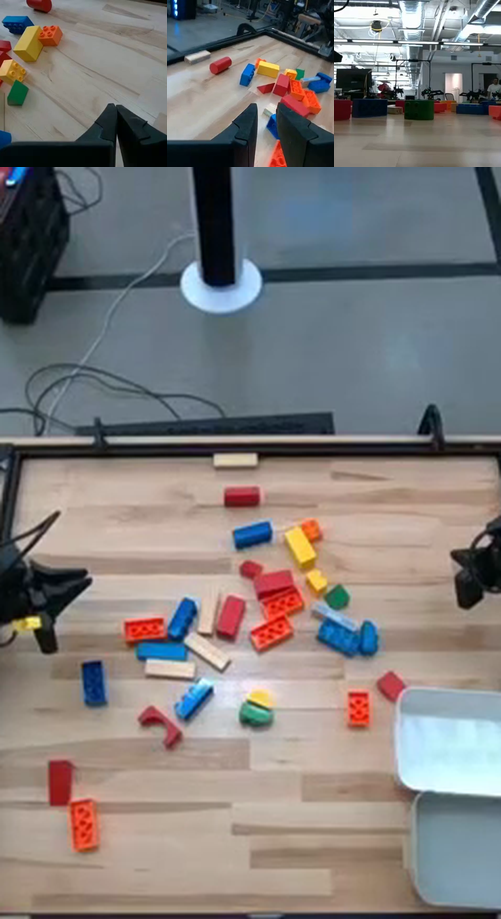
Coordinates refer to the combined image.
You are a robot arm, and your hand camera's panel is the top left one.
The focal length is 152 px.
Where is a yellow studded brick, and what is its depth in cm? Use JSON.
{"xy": [12, 70], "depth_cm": 24.1}
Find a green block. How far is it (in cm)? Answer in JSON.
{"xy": [17, 93], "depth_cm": 22.7}
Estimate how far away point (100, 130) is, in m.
0.068
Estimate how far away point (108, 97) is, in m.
0.203
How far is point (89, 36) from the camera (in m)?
0.273
